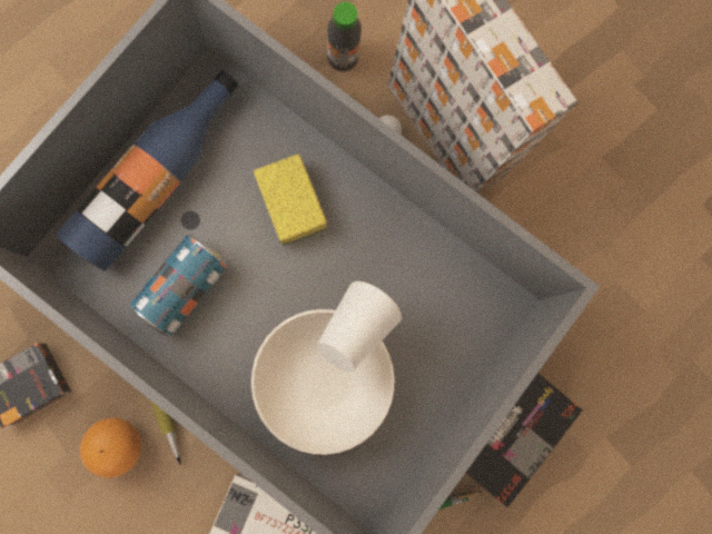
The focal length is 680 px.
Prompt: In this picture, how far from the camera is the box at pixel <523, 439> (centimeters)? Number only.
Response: 84.4

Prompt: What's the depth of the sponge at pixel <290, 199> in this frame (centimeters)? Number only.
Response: 88.5

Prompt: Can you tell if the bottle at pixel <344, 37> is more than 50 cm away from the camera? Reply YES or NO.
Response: YES.

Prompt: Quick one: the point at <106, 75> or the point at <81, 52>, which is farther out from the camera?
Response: point at <81, 52>

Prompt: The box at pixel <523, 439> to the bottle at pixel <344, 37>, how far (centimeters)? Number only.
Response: 55.4

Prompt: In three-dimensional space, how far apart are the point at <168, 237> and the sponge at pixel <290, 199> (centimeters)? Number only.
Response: 17.7

